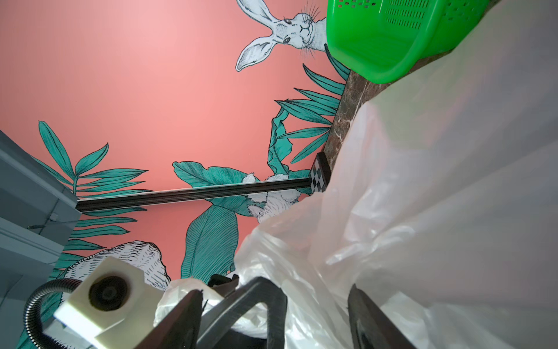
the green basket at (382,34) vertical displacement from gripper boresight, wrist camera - up by 0.150 metres
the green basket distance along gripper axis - 0.370 metres
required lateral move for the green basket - right
